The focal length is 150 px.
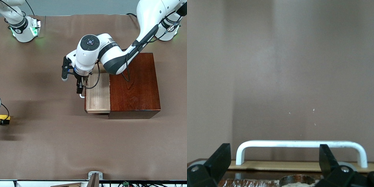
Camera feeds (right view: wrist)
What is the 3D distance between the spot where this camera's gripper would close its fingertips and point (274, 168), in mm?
40

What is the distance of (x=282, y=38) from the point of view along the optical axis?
0.361 m

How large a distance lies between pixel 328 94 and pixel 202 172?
0.958 ft

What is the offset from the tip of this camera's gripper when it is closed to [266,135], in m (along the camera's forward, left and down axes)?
(0.182, 0.026, 0.031)

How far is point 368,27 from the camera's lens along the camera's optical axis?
34.2cm

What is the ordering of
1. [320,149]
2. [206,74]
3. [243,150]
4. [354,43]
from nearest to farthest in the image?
1. [320,149]
2. [243,150]
3. [354,43]
4. [206,74]

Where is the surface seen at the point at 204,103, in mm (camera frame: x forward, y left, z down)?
(368, 183, 25)

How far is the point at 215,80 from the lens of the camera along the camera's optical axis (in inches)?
14.56

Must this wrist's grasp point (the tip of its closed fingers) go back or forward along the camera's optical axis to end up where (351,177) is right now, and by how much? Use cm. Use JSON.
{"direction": "back", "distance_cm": 6.9}

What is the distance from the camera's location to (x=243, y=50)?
369 mm

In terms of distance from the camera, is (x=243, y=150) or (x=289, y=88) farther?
(x=289, y=88)

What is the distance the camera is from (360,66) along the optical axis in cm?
33.6

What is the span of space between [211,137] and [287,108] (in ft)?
0.630

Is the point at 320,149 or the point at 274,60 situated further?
the point at 274,60

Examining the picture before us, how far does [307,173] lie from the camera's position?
178 millimetres

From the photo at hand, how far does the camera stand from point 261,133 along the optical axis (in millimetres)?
347

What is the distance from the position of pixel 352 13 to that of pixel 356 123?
253 mm

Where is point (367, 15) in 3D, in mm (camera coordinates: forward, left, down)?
(344, -202, -182)

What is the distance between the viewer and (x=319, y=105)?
1.110 ft

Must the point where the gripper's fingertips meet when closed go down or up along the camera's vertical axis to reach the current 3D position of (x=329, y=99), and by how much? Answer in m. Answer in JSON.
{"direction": "up", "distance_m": 0.050}

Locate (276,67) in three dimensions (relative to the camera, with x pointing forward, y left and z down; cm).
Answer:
(35.6, 0.8, -6.1)

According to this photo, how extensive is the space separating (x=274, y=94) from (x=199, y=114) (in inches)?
7.37

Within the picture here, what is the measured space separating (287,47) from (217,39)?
6.99 inches

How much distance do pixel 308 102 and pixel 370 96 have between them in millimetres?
138

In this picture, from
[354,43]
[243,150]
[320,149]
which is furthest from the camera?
[354,43]

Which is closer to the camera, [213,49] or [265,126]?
[265,126]

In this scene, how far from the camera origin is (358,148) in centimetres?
19.3
